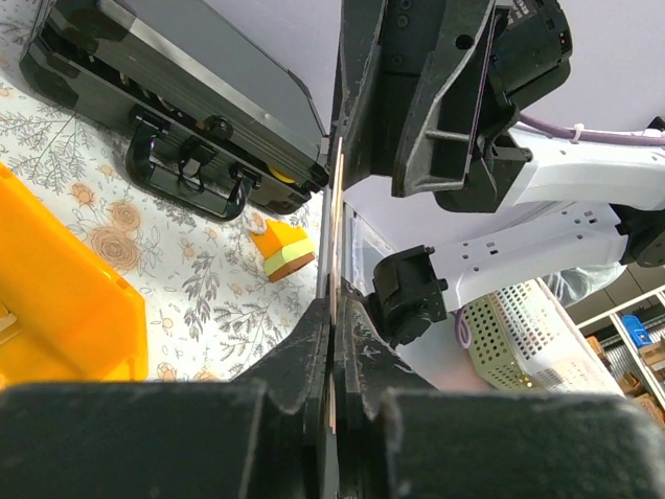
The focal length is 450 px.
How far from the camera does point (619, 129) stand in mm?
714

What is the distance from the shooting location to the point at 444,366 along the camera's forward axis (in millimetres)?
761

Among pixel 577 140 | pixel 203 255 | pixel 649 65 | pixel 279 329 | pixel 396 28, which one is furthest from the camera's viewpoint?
pixel 649 65

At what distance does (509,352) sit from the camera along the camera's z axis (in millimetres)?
804

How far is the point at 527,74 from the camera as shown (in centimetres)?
28.1

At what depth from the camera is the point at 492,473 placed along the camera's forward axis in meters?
0.03

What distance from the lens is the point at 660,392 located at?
3.25 m

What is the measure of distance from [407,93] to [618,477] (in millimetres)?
213

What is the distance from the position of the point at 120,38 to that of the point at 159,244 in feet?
0.59

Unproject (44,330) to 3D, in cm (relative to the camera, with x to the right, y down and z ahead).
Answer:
(-18.7, 5.2, 29.2)

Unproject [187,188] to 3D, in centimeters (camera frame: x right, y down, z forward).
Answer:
(-14.8, -6.2, 46.2)

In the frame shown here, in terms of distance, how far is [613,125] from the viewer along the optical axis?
0.71 meters

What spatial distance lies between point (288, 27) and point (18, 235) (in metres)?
0.49

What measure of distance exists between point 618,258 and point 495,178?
217 mm

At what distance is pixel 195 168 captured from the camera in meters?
0.49

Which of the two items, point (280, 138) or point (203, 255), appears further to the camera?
point (280, 138)

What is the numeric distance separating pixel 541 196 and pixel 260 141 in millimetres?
293

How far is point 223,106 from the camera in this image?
1.487 feet

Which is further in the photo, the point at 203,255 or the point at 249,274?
the point at 249,274

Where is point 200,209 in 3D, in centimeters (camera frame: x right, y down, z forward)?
(-14.1, -4.2, 48.4)

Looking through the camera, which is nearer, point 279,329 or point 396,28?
point 396,28

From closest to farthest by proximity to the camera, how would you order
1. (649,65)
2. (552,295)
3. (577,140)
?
(577,140), (649,65), (552,295)

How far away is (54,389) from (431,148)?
19.5cm
